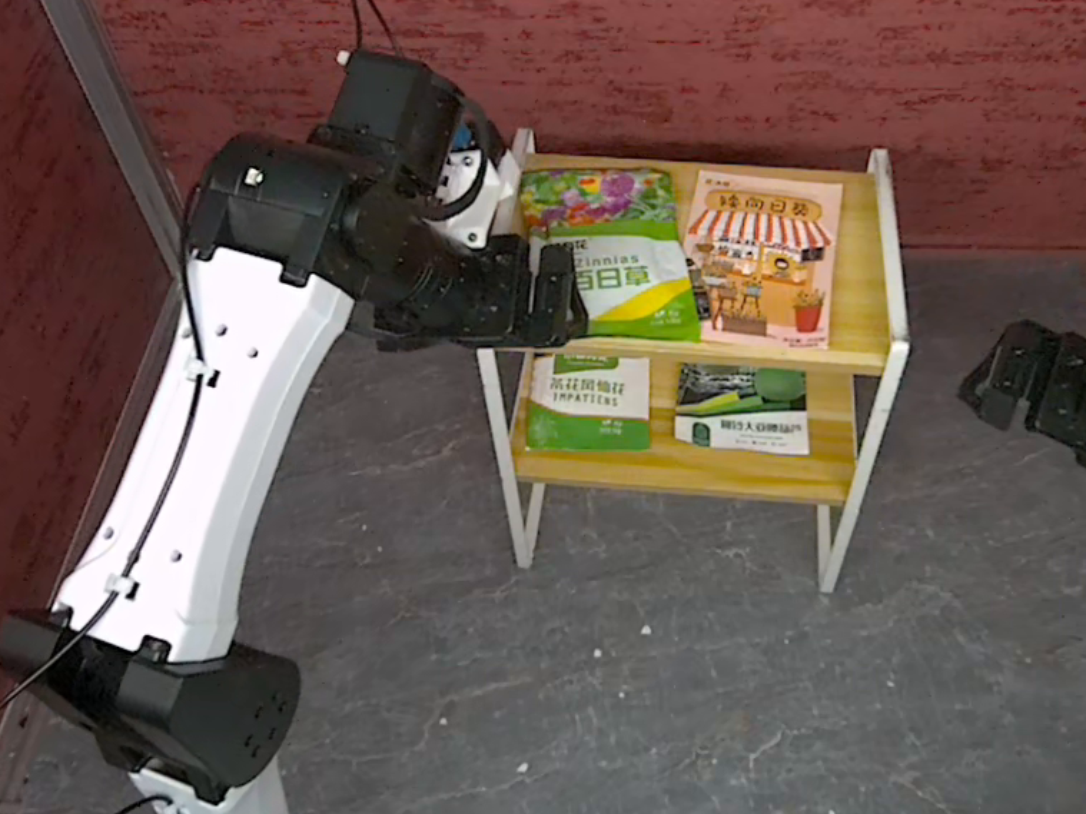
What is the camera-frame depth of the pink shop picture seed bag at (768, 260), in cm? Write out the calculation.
Actual size ≈ 10.2 cm
Edge pixels: (698, 257), (837, 264)
Apparent size = √((837 - 698)² + (264 - 257)²) = 139 px
Focal length ≈ 1040 px
Distance from the camera = focal length · actual size / apparent size = 1040 · 10.2 / 139 = 76.3 cm
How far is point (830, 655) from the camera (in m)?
0.923
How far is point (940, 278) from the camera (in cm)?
123.1
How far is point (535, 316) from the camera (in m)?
0.643
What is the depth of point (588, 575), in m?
0.971
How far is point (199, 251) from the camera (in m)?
0.477
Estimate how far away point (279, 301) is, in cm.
46.5
